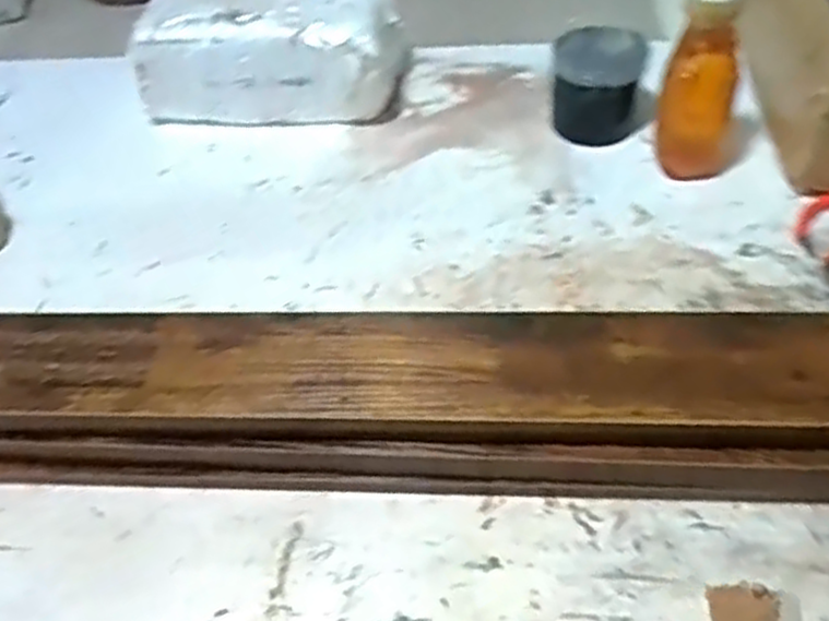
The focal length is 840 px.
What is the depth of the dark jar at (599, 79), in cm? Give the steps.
Edges: (599, 26), (599, 146)
Actual size ≈ 10.7 cm
Size in the image = 146 - 26 = 120 px
Distance from the camera = focal length · actual size / size in the image = 840 · 10.7 / 120 = 74.9 cm
